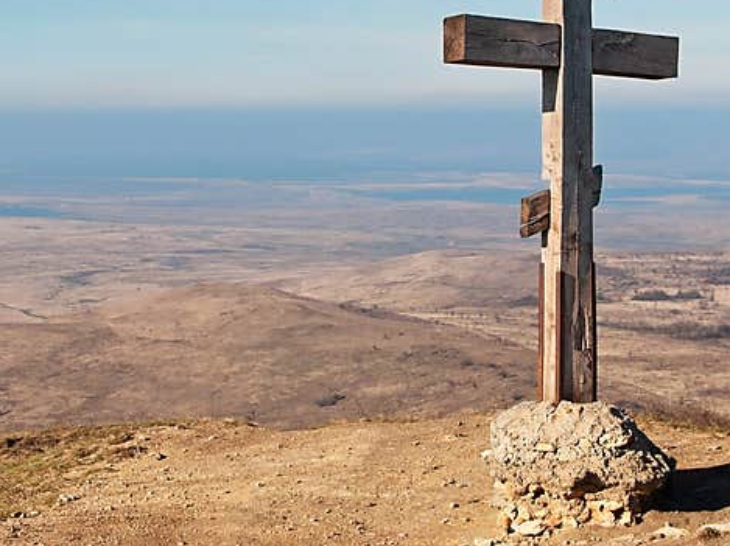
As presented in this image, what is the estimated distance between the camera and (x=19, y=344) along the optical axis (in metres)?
47.5

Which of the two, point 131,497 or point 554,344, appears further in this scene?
point 131,497

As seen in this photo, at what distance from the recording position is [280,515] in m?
10.7

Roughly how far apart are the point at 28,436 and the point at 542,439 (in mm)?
8965

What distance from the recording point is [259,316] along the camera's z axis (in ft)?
166

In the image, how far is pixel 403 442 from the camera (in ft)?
43.8

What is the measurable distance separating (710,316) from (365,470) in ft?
185

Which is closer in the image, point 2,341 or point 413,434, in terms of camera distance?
point 413,434

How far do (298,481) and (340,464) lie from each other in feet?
2.44

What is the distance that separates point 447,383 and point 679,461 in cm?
2524

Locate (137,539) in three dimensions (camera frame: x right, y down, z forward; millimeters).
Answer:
(-2065, 2418, 10183)

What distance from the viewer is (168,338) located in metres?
47.8

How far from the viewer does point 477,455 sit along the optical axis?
12.4m

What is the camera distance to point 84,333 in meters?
49.4

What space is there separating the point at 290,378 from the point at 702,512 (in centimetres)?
3083

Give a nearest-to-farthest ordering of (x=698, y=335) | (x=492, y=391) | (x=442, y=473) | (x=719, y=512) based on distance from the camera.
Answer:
1. (x=719, y=512)
2. (x=442, y=473)
3. (x=492, y=391)
4. (x=698, y=335)

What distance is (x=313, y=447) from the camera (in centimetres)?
1360

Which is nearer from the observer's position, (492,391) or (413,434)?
(413,434)

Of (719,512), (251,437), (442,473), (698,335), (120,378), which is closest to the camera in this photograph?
(719,512)

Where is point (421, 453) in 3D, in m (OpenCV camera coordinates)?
(0.63, 2.05, 12.79)

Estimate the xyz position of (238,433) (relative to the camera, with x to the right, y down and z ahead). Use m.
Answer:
(-1.70, 2.16, 15.15)

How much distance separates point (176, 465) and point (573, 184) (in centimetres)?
627

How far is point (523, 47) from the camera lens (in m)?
9.33
